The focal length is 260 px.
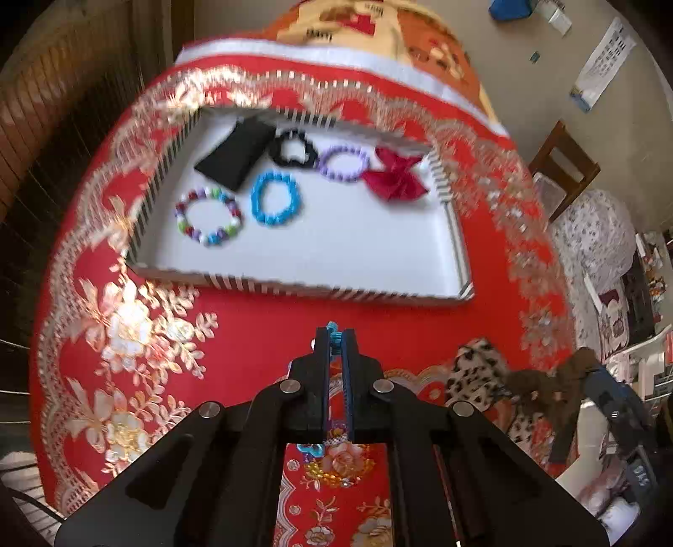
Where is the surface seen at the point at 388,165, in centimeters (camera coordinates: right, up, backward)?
(7.2, 14.4, -31.2)

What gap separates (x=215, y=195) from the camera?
23.7cm

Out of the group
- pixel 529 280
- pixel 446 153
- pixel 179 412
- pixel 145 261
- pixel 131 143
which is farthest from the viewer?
pixel 446 153

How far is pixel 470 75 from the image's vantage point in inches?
17.26

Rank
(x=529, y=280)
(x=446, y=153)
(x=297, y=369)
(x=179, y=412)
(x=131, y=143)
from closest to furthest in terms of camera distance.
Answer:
(x=297, y=369)
(x=179, y=412)
(x=131, y=143)
(x=529, y=280)
(x=446, y=153)

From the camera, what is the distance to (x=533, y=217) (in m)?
0.406

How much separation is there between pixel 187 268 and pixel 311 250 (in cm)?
12.0

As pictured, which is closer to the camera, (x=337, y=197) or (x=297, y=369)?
(x=297, y=369)

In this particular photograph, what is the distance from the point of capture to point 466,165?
0.387 m

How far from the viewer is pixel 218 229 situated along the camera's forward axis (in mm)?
223

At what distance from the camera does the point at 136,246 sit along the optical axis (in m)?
0.179

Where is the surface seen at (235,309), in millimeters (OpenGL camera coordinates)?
(-84, -29, -212)

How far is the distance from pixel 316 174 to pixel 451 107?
0.334 m

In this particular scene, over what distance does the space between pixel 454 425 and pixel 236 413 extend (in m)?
0.065

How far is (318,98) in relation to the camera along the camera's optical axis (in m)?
0.322

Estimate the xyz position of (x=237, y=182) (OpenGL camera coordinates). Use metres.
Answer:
(-0.097, 0.094, -0.239)

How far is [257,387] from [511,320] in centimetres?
32.4

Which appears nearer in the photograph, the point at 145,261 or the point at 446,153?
the point at 145,261

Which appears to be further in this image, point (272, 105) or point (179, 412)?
point (272, 105)

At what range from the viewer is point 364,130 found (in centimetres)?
30.1

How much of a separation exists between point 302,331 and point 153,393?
148mm

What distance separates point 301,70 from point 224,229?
0.304m

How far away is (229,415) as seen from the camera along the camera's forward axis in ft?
0.222
